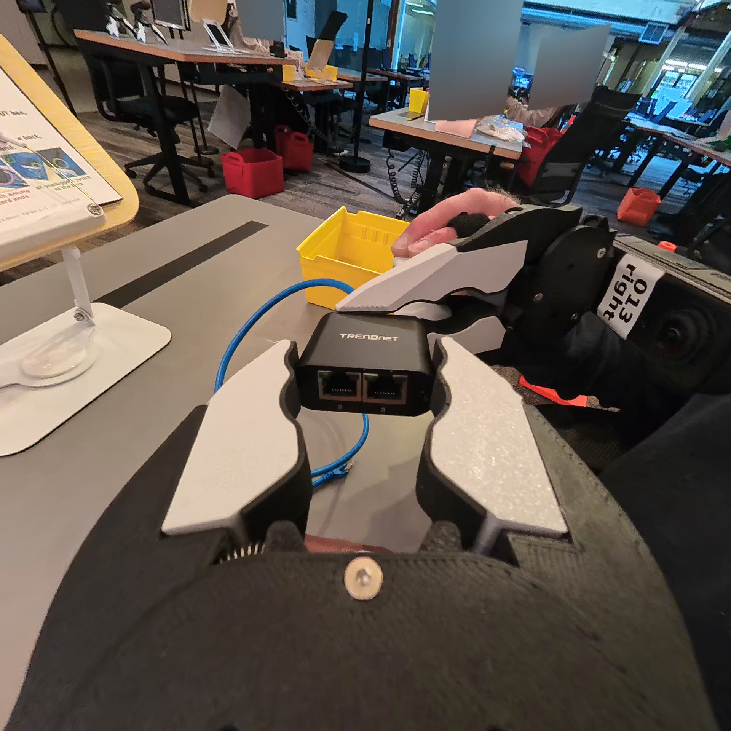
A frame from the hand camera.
Estimate how far the spot at (x=234, y=47) lies from the spot at (x=360, y=661) in the physical scene. Report lengths in centimeters. A rough figure will do.
About 333 centimetres.
How far off is the spot at (x=586, y=212) from whoever took this picture? Report lengths in centimeters. A rough figure will do.
About 363 centimetres.
Between the spot at (x=707, y=554) and the spot at (x=27, y=455), which is further from where the shot was taken?
The spot at (x=27, y=455).
Give me the range from the camera to the spot at (x=360, y=661). Report lengths in centimeters. A rough figure will do.
About 4 centimetres.
Depth of the spot at (x=68, y=446) from the viewer? Report lengths in centimeters. A rough figure will do.
About 33 centimetres.
